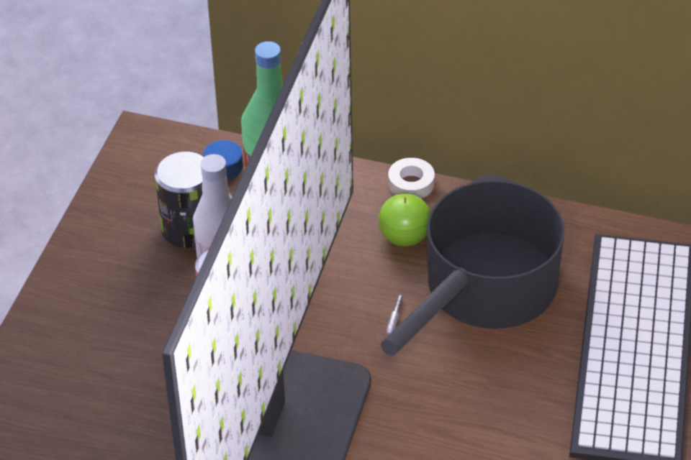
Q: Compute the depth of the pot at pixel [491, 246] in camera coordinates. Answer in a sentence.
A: The camera's distance to the pot at pixel [491, 246] comes out to 8.3 feet.
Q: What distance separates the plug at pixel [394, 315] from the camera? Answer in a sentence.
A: The plug at pixel [394, 315] sits 8.0 feet from the camera.
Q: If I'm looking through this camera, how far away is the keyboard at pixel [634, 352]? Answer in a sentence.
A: In this image, the depth of the keyboard at pixel [634, 352] is roughly 7.8 feet.
